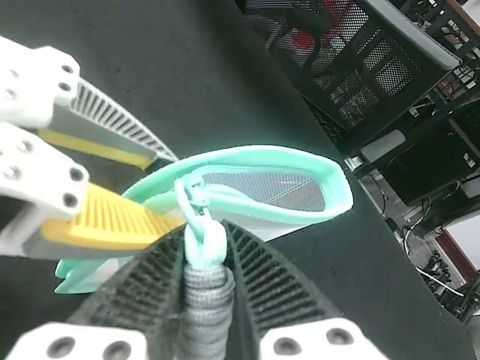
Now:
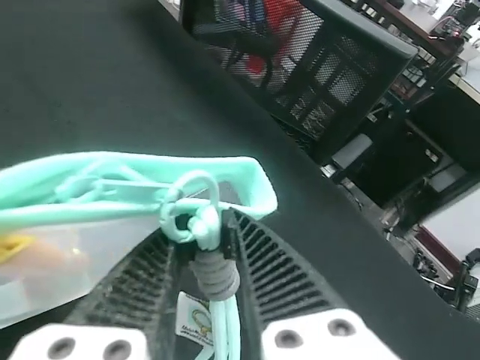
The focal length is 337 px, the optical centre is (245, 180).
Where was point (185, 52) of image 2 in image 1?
[238, 28]
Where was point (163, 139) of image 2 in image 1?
[210, 112]
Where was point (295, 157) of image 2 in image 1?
[326, 141]
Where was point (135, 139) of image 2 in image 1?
[186, 110]
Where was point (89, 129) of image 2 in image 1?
[148, 97]
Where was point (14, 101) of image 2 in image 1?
[88, 66]
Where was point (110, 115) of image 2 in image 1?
[166, 85]
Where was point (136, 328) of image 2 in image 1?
on the gripper
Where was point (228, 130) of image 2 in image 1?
[268, 109]
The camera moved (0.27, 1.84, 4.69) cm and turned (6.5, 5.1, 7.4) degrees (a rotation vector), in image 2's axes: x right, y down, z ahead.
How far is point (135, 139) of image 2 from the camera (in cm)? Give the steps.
In image 1: (186, 110)
Lens distortion: small
Without the rotation = (186, 110) rotated by (-6.5, -5.1, -7.4) degrees = (150, 158)
Disparity in y = 158 - 139 = 19 px
Pixels from centre = 158 - 180 = -22 px
Depth = (focal length * move down - pixels from centre * move ahead) / disparity = (337 * 1.84 - (-22) * 4.69) / 19 = (620.08 - (-103.18)) / 19 = 723.26 / 19 = 38.1 cm
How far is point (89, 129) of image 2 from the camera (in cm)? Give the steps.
In image 1: (148, 97)
Lens distortion: small
Without the rotation = (148, 97) rotated by (-6.5, -5.1, -7.4) degrees = (109, 150)
Disparity in y = 150 - 129 = 21 px
Pixels from centre = 150 - 180 = -30 px
Depth = (focal length * move down - pixels from centre * move ahead) / disparity = (337 * 1.84 - (-30) * 4.69) / 21 = (620.08 - (-140.7)) / 21 = 760.78 / 21 = 36.2 cm
